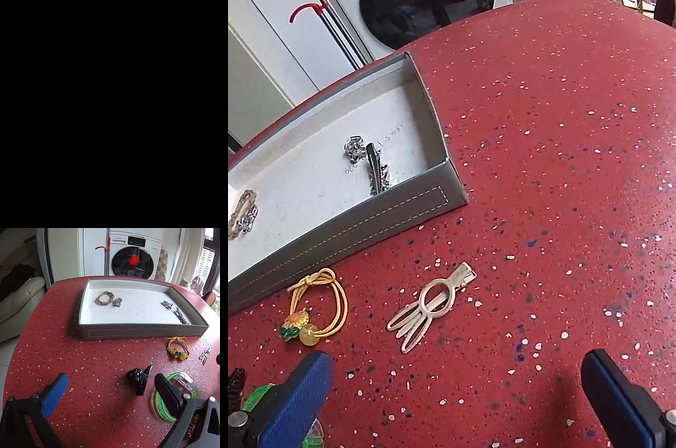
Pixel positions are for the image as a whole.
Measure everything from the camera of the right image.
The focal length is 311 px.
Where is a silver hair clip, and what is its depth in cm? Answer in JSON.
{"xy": [431, 306], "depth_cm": 15.9}
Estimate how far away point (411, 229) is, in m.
0.19
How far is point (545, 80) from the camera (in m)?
0.22
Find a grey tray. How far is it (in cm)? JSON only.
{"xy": [343, 237], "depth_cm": 18.1}
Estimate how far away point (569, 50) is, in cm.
23.8
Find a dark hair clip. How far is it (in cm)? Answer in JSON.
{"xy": [376, 169], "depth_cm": 21.4}
